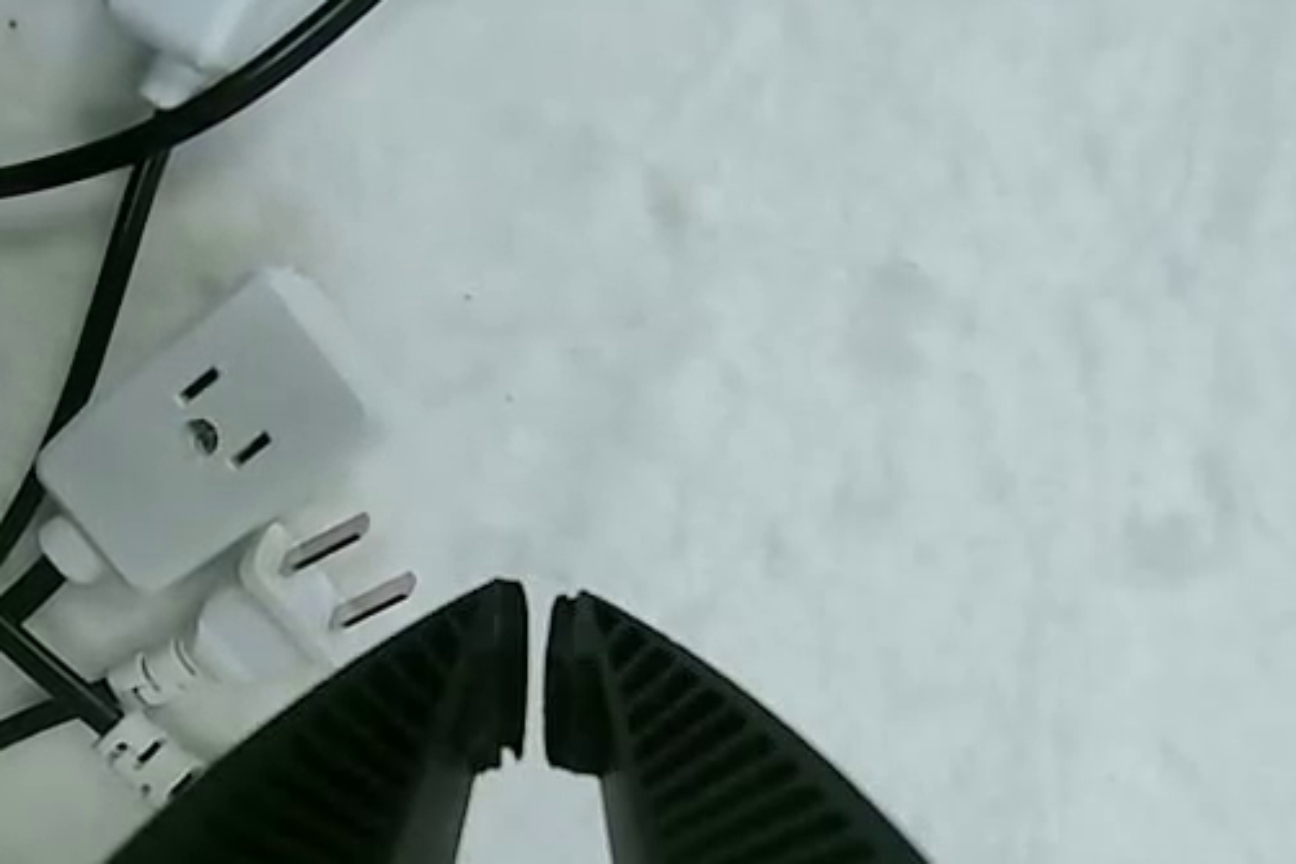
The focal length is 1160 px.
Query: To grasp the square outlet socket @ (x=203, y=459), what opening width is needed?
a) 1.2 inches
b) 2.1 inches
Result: a) 1.2 inches
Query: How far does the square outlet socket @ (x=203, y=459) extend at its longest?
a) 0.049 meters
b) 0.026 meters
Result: a) 0.049 meters
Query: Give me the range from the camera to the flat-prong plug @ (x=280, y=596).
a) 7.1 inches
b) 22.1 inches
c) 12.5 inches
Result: a) 7.1 inches
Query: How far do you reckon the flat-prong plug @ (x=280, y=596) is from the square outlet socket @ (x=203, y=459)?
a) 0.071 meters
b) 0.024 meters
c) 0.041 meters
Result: b) 0.024 meters
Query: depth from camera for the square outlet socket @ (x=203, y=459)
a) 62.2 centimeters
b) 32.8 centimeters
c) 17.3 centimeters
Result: c) 17.3 centimeters
